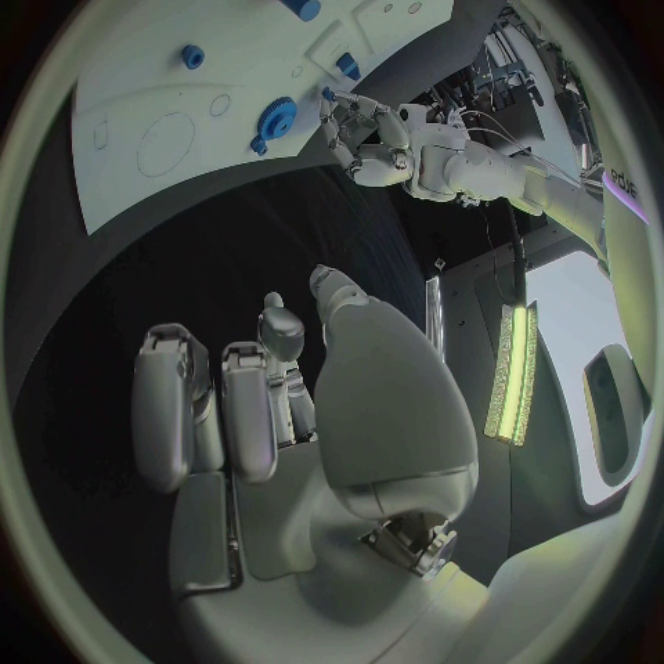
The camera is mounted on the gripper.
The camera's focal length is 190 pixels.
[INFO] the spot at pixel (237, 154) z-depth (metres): 0.205
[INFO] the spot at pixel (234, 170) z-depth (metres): 0.242
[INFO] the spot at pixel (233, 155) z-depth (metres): 0.202
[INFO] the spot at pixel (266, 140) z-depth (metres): 0.209
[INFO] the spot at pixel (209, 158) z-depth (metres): 0.171
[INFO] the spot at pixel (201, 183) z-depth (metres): 0.199
